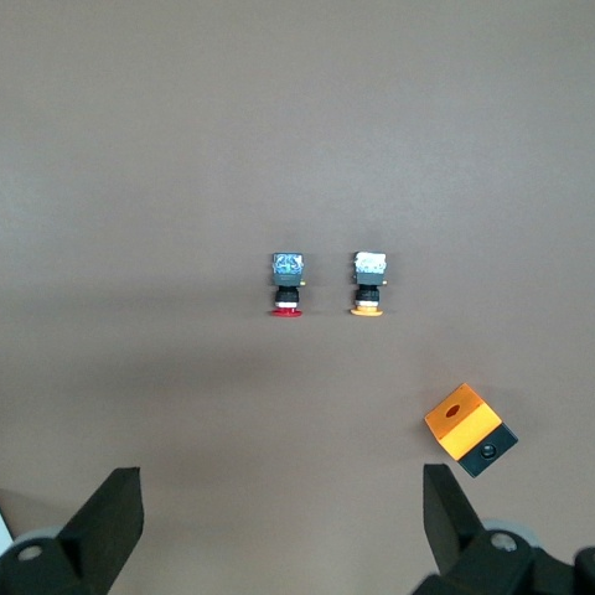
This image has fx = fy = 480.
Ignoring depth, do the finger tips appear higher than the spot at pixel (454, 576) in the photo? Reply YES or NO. YES.
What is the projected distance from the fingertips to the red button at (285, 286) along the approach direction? Roughly 429 millimetres.
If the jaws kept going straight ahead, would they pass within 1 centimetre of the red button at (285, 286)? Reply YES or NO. NO.
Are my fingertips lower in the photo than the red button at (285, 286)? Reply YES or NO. YES.
